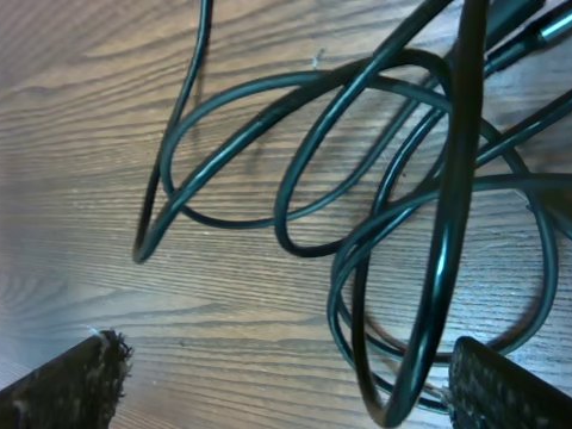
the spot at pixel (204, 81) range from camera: 197mm.
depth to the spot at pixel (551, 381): 151mm.
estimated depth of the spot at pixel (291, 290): 208mm.
